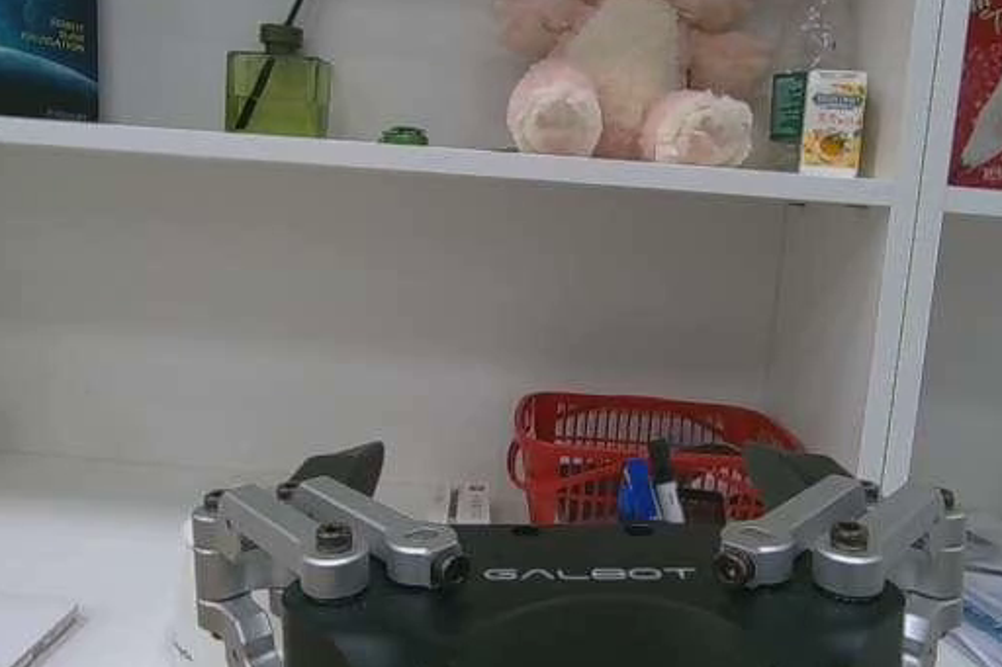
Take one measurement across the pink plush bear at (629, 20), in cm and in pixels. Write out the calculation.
Real size ≈ 21.4 cm
Opposite edges: (497, 11), (733, 28)
Size in pixels = √((733 − 497)² + (28 − 11)²) = 237 px
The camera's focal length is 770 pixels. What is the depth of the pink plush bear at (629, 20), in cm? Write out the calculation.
Depth = focal length × real size ÷ size in pixels = 770 × 21.4 ÷ 237 = 69.5 cm
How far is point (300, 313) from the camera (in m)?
0.797
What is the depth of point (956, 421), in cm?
79.8
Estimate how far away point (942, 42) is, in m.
0.526
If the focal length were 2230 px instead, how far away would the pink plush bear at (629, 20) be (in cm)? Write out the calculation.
Depth = focal length × real size ÷ size in pixels = 2230 × 21.4 ÷ 237 = 201.4 cm
